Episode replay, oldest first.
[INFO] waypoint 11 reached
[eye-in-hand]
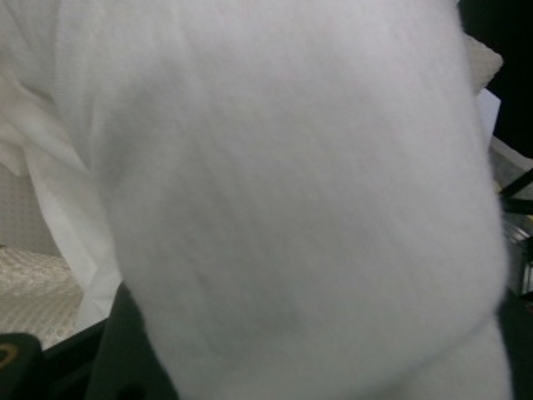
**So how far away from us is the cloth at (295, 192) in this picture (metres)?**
0.057 meters

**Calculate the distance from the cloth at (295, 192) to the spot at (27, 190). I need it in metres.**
0.184 meters

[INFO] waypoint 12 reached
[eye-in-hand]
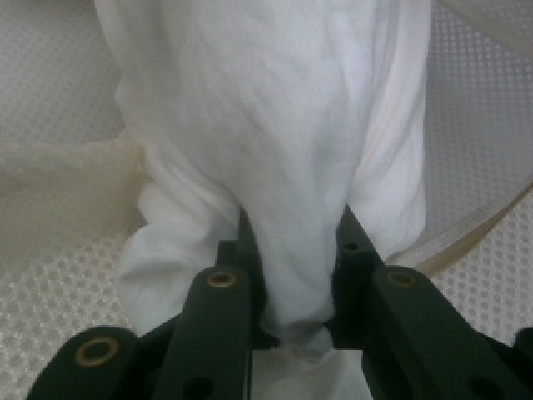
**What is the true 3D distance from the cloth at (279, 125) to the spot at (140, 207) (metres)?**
0.058 meters

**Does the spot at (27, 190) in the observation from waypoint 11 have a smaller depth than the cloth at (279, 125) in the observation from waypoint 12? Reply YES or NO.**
NO

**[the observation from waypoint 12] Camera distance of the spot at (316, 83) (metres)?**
0.078 meters

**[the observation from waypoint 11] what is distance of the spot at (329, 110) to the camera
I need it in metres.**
0.057 meters

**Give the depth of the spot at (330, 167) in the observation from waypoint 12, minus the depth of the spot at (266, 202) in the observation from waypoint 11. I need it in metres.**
0.025 meters

